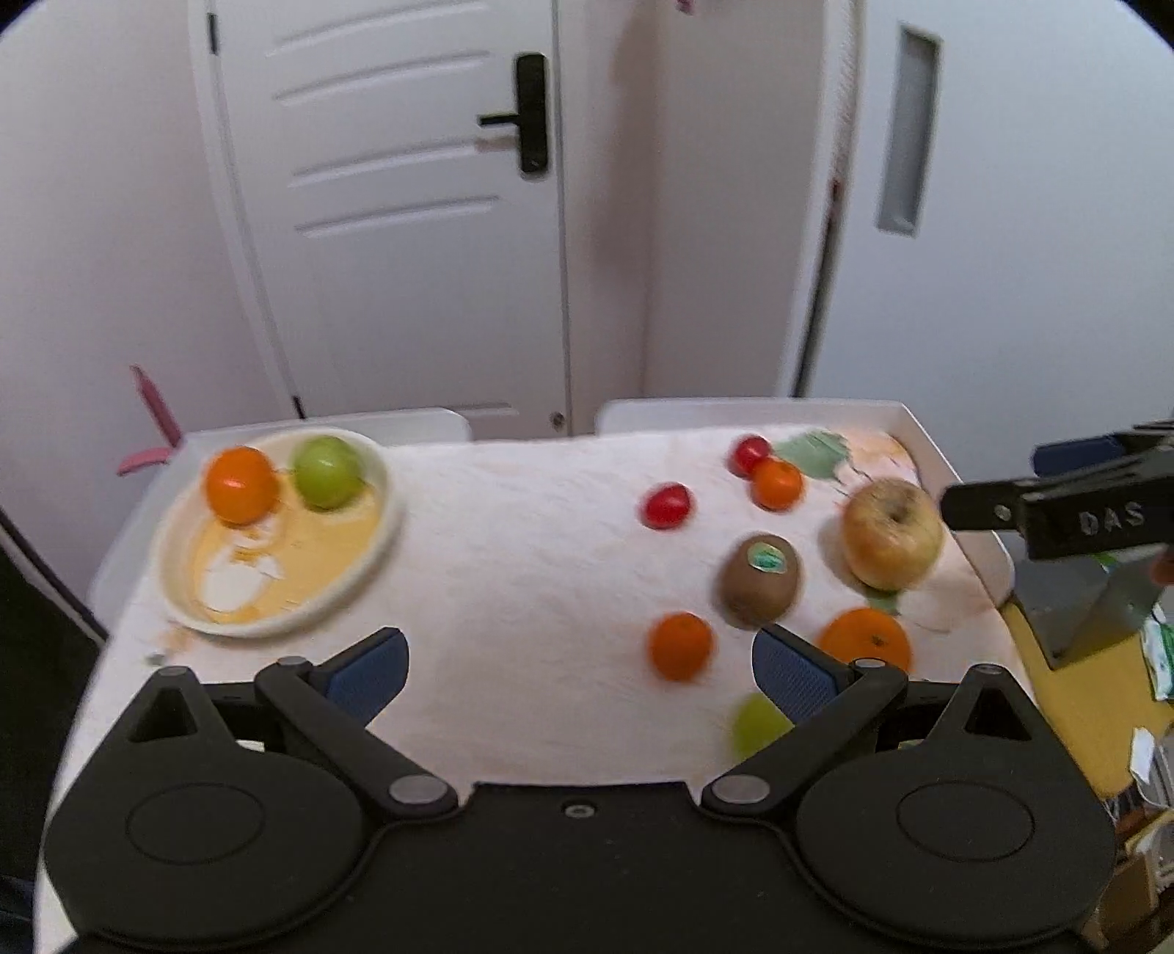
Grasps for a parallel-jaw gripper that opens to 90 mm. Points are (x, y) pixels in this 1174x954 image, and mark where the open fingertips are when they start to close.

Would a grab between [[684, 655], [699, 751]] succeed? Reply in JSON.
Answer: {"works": false, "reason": "finger_hits_object"}

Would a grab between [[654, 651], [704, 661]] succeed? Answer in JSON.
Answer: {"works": false, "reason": "too_narrow"}

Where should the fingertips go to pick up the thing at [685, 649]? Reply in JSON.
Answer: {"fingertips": [[630, 644], [728, 667]]}

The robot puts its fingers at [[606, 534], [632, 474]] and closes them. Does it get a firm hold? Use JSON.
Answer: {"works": false, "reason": "misses"}

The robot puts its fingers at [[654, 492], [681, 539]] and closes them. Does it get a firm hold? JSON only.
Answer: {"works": true}

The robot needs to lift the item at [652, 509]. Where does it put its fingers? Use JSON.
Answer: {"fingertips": [[630, 543], [696, 485]]}

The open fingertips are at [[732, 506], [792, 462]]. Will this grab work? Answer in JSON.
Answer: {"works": true}

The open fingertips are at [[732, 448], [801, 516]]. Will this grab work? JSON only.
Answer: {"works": true}

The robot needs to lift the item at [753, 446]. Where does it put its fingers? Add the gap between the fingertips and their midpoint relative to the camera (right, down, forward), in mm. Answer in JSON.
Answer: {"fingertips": [[725, 451], [812, 508]], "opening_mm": 85, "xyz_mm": [141, -21, 399]}

